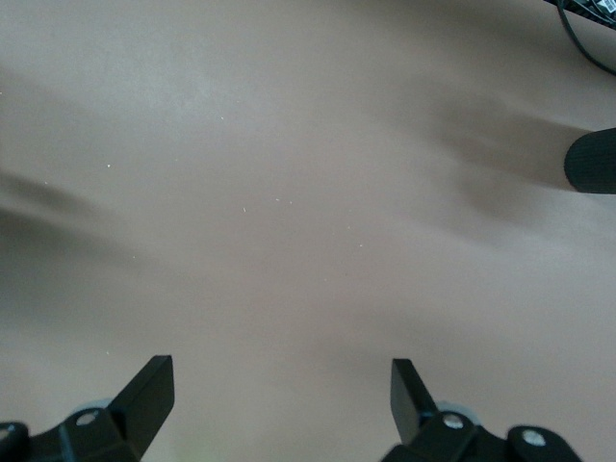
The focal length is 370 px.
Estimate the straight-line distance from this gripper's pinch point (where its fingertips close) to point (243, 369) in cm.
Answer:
50.0

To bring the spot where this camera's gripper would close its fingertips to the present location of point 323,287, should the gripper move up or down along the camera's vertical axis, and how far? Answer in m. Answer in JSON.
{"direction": "down", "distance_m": 0.029}

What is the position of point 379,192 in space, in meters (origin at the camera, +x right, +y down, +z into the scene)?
(0.109, -0.064, 0.589)

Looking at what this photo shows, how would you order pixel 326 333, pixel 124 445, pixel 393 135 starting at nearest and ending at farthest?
1. pixel 124 445
2. pixel 393 135
3. pixel 326 333

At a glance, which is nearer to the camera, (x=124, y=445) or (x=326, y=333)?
(x=124, y=445)

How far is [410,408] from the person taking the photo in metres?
0.119

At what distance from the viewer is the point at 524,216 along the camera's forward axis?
598mm

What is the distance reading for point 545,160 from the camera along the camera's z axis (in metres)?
0.587

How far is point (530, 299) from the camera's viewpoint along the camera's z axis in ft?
2.021

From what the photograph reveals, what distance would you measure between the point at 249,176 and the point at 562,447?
0.533 meters

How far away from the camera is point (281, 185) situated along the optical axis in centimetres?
58.5

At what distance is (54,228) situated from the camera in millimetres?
588

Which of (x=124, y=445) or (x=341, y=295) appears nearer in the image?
(x=124, y=445)

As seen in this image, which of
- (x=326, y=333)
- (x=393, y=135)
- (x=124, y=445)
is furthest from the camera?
(x=326, y=333)

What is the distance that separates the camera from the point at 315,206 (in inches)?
23.24

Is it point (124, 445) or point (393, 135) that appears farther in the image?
point (393, 135)

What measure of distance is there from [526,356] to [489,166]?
12.95 inches

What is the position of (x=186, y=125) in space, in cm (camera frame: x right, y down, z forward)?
(-19.1, -16.5, 57.1)

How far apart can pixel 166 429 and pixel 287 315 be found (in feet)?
0.964

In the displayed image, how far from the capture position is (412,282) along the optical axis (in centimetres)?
60.9

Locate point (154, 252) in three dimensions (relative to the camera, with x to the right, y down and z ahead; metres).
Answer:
(-0.250, 0.032, 0.596)

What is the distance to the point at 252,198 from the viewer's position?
1.926ft

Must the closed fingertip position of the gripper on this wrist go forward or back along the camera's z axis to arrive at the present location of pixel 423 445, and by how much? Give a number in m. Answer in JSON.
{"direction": "back", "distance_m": 0.068}

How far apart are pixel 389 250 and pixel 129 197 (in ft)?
1.381

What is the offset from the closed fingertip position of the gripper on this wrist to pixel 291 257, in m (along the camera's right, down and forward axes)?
(-0.020, -0.020, 0.436)

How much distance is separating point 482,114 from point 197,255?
1.645 ft

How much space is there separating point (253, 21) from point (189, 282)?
1.363ft
